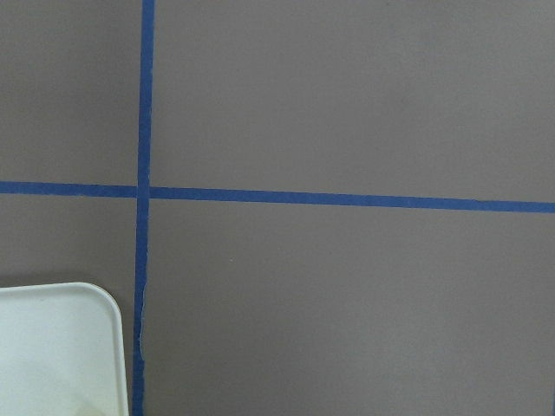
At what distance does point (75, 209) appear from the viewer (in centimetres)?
33.3

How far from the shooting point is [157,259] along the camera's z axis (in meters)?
0.343

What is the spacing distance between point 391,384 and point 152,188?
0.279 metres

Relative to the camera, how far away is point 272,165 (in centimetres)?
35.1

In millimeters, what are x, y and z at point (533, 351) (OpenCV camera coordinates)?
(248, 137, 389)

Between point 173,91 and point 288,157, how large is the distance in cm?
11.2

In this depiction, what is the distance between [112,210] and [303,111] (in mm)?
183

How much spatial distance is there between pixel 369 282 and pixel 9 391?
31.9 centimetres

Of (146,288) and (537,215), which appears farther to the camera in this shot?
(537,215)

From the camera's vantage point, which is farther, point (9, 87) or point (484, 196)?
point (484, 196)

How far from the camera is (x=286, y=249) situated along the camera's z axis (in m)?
0.356

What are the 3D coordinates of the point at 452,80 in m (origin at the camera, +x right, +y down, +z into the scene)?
(0.158, -0.119, 0.367)

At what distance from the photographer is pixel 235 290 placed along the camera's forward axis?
1.154ft

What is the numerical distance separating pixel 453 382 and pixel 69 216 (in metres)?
0.376

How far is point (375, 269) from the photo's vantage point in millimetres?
366

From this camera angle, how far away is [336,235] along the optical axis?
0.360 metres

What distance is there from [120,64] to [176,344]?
0.788 ft

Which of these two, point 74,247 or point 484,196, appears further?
point 484,196

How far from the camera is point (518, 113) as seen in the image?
0.376 m

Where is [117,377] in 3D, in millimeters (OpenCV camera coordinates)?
(-135, 141, 339)

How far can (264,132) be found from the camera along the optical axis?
349 mm
